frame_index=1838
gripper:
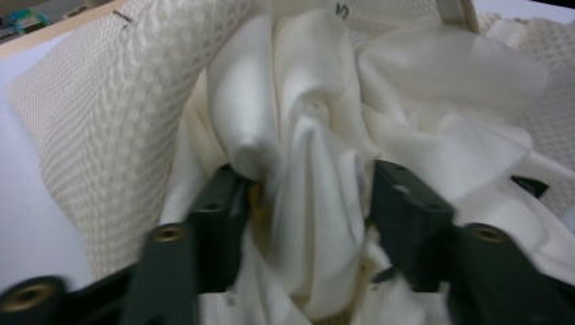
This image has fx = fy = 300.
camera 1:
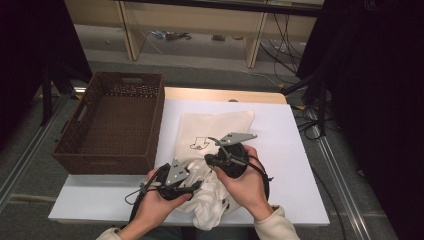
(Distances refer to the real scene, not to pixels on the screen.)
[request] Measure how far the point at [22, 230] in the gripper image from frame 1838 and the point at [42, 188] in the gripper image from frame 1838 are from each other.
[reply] 31 millimetres.
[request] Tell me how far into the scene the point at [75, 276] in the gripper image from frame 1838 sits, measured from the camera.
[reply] 167 millimetres.
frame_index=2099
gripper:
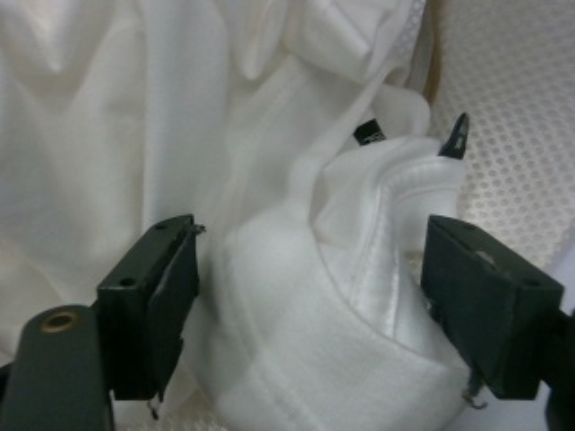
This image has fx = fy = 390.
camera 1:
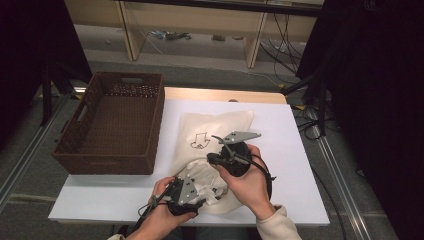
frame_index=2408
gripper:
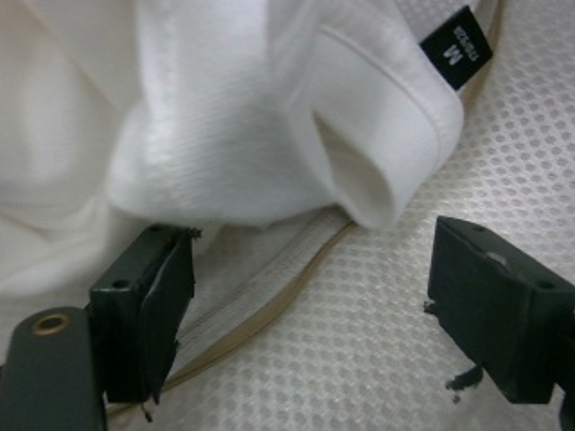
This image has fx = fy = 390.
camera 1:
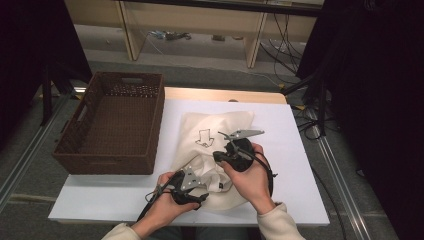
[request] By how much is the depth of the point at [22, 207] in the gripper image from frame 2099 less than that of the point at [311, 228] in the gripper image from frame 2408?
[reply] 45 millimetres.
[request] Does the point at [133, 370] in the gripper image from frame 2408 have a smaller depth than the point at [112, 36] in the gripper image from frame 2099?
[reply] Yes.
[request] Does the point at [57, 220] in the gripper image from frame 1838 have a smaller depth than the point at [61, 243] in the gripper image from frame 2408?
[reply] No.
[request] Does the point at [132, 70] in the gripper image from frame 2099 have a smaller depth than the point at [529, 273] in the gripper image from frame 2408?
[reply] No.
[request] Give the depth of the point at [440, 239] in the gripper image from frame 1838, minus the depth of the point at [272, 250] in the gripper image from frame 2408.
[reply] -63 millimetres.
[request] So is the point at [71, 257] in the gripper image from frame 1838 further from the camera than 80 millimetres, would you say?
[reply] Yes.
